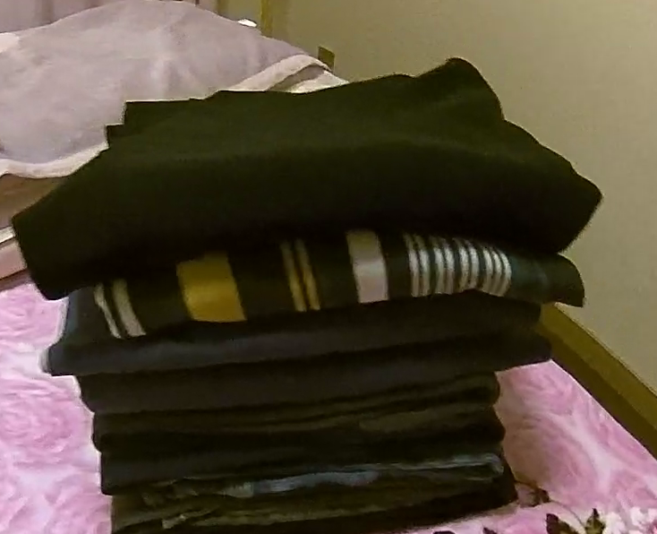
(1) At what distance from the camera does the folded black garment @ x=309, y=179 appear (m)? Number only.
Solution: 0.386
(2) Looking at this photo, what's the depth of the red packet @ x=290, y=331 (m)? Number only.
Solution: Not in the image
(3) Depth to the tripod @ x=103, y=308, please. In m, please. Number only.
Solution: Not in frame
